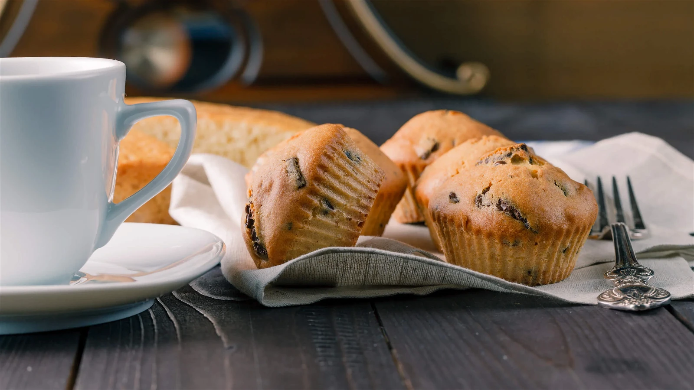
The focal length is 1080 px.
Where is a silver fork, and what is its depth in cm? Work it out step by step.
Position in the image: (625, 259)
Endpoints: (613, 176), (636, 310)
Apparent size = sqrt((636 - 613)^2 + (310 - 176)^2) = 136 px
Actual size: about 5.2 cm
Depth = focal length * actual size / apparent size = 1080 * 5.2 / 136 = 41.3 cm
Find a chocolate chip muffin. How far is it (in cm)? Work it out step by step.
Position in the image: (513, 217)
Endpoints: (430, 206), (589, 227)
Apparent size = sqrt((589 - 430)^2 + (227 - 206)^2) = 160 px
Actual size: about 6.3 cm
Depth = focal length * actual size / apparent size = 1080 * 6.3 / 160 = 42.5 cm
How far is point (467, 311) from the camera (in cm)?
38.3
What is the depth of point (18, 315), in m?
0.354
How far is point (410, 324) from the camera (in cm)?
37.2
